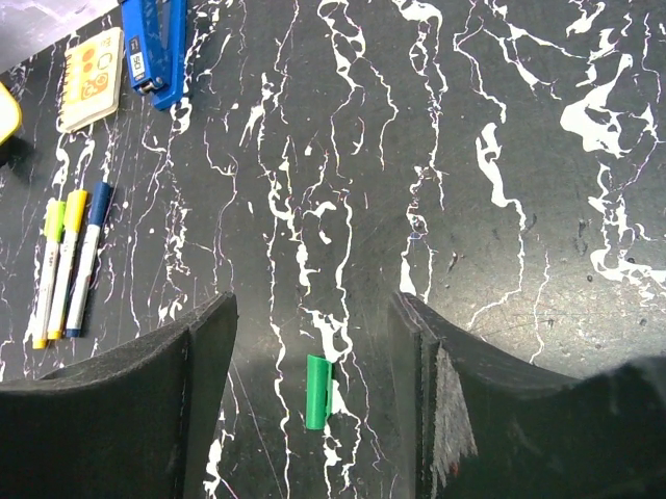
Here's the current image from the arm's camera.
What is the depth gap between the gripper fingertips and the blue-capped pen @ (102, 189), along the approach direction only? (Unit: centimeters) around 20.6 cm
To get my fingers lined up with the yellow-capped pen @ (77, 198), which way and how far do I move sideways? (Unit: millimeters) 234 mm left
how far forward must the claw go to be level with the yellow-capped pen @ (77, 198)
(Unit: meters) around 0.211 m
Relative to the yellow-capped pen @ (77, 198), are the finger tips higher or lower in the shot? lower
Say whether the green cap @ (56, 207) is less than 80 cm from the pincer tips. yes
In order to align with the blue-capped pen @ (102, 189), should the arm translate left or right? left
